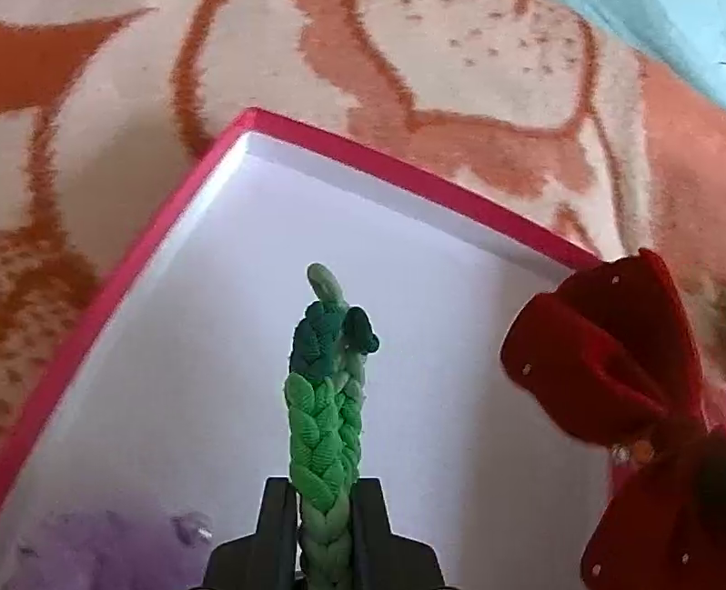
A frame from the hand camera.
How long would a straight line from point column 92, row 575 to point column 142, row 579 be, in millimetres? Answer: They're about 13 mm apart.
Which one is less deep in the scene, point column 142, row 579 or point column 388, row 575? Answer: Point column 388, row 575 is in front.
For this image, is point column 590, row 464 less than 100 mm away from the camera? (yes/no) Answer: no
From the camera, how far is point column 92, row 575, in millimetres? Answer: Close to 117 mm.
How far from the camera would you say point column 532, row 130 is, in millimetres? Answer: 376 mm.
